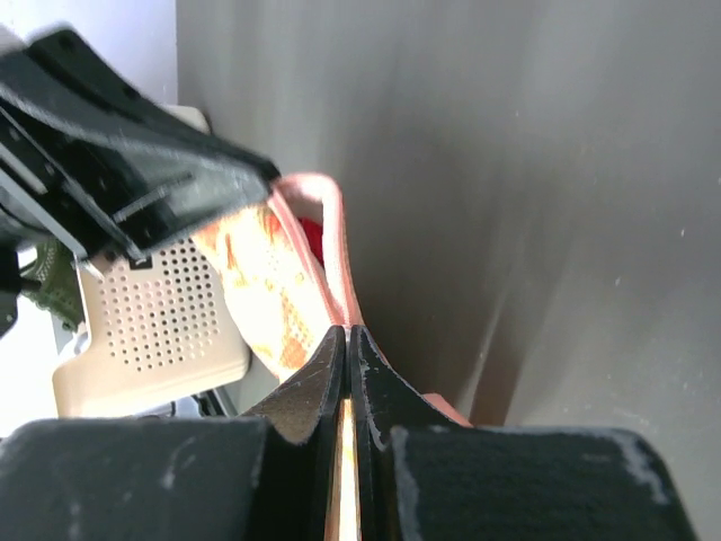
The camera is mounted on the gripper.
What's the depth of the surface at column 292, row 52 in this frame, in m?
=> Roughly 0.339 meters.
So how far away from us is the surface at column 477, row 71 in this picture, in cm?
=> 20.4 centimeters or so.
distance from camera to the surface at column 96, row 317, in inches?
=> The camera is 16.6 inches from the surface at column 96, row 317.
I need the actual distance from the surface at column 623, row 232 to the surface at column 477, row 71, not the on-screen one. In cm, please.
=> Roughly 9.9 centimeters in a straight line.
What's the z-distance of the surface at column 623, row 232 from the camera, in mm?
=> Close to 162 millimeters.
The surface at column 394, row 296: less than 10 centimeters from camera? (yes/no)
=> no
